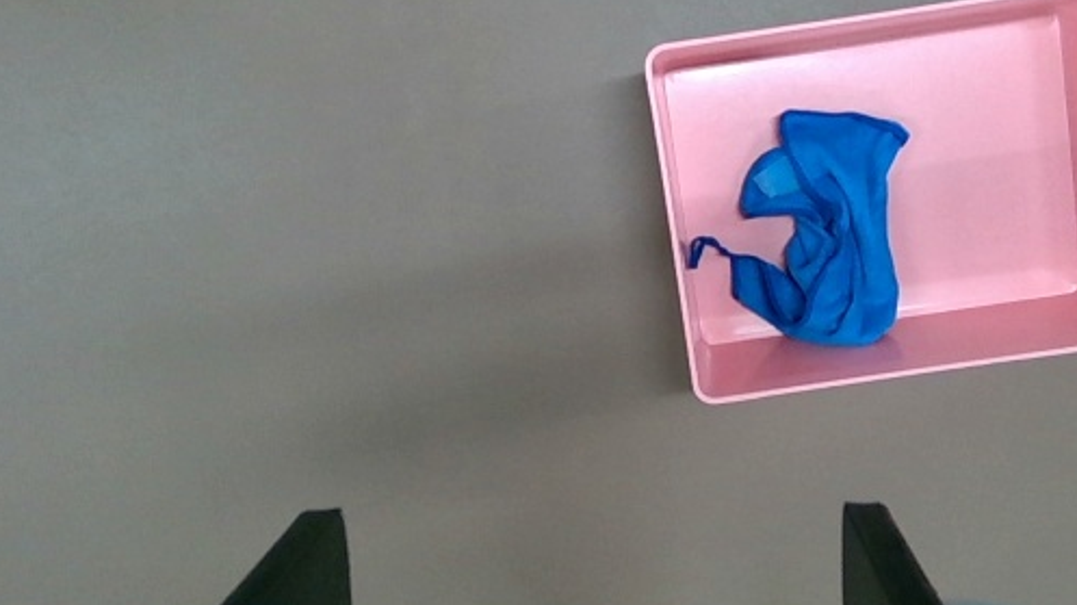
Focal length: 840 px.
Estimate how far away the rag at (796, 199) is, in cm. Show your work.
Actual size ≈ 16.9 cm
Edges: (790, 334), (801, 111)
Size in pixels = √((801 − 790)² + (334 − 111)²) = 223 px
Depth = focal length × actual size ÷ size in pixels = 840 × 16.9 ÷ 223 = 63.7 cm
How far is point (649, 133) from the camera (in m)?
0.64
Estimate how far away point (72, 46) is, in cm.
64.1
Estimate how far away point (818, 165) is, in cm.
62.0
